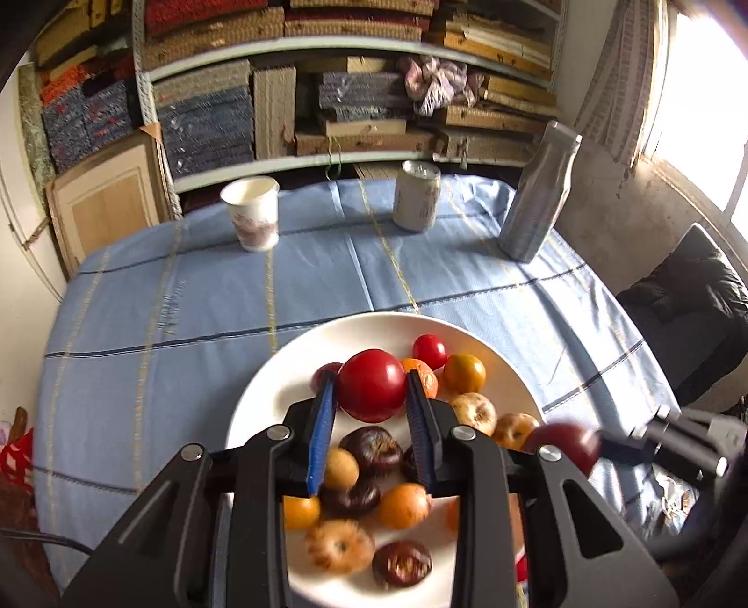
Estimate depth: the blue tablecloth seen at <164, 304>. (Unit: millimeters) 292
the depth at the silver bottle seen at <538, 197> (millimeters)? 315
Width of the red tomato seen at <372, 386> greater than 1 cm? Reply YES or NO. YES
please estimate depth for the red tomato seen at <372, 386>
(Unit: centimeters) 10.5
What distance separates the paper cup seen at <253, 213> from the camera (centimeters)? 31.2
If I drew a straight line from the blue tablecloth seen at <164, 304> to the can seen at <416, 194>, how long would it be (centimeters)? 35.7
